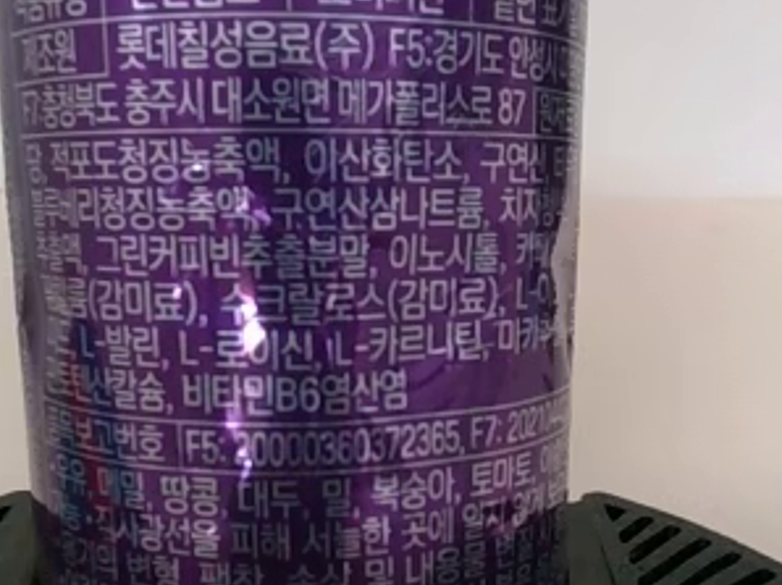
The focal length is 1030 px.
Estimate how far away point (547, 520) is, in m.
0.102
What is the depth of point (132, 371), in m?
0.087
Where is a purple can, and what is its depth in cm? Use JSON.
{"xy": [303, 344], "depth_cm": 8.5}
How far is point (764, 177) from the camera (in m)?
0.312
